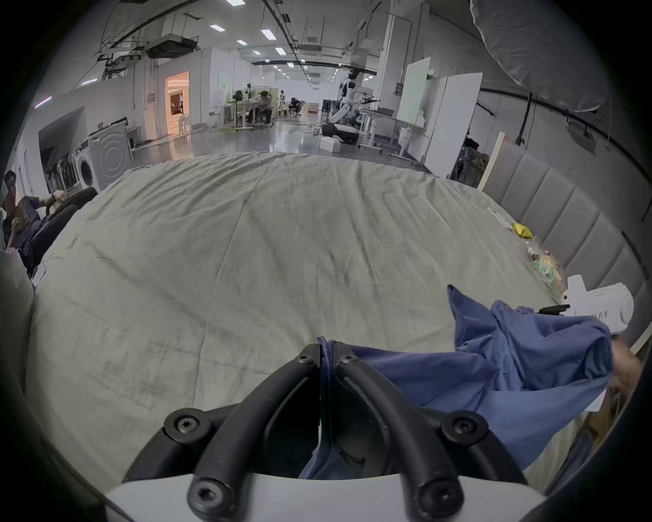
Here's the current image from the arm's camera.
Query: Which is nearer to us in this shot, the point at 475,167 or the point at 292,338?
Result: The point at 292,338.
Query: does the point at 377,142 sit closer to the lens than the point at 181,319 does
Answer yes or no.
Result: No.
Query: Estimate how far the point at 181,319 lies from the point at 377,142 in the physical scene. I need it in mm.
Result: ~4820 millimeters.
